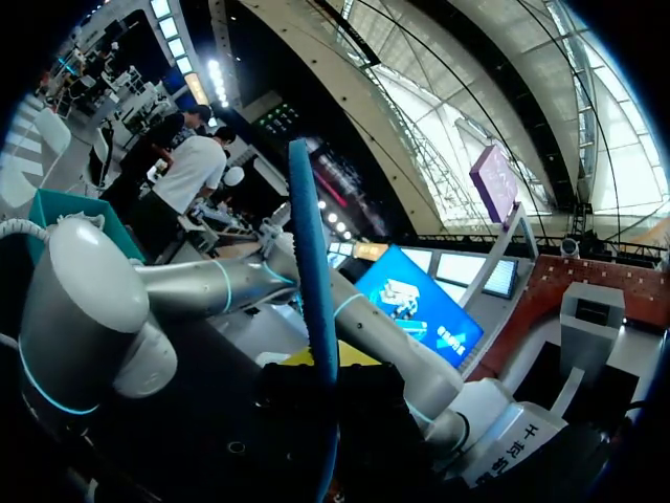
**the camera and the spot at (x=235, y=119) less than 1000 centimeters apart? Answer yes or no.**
Yes.

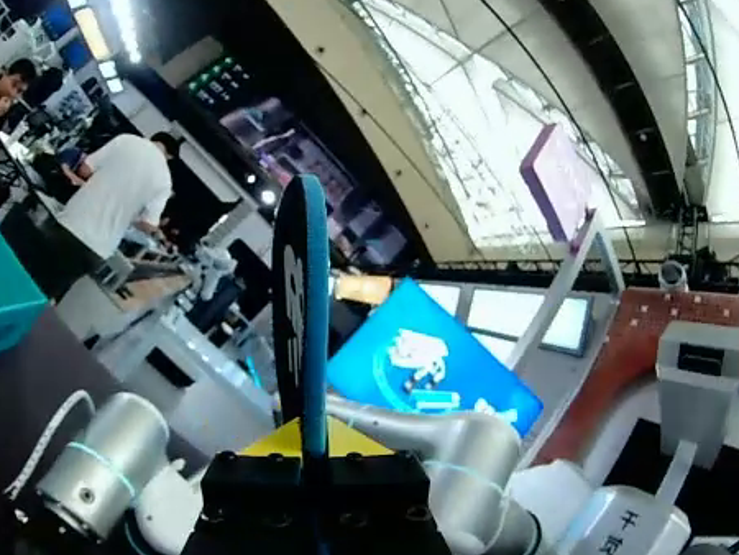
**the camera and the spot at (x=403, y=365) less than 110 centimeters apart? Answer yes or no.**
No.

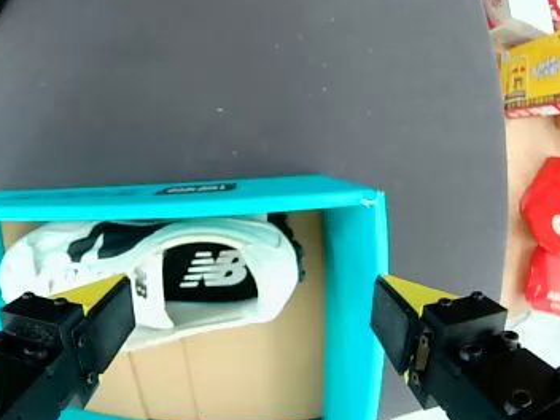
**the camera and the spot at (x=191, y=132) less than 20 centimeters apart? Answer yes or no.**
No.

